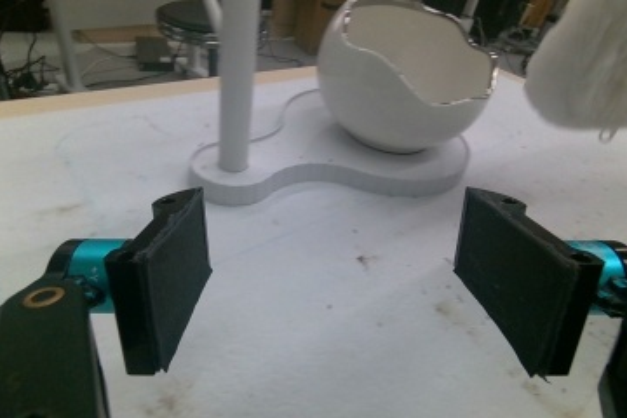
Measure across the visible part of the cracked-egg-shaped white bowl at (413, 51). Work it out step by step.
Physical size ~ 12.4 cm
Edge pixels: (321, 45), (482, 109)
Apparent size = sqrt((482 - 321)**2 + (109 - 45)**2) = 173 px
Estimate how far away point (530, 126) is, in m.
0.444
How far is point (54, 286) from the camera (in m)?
0.068
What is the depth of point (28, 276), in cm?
18.2
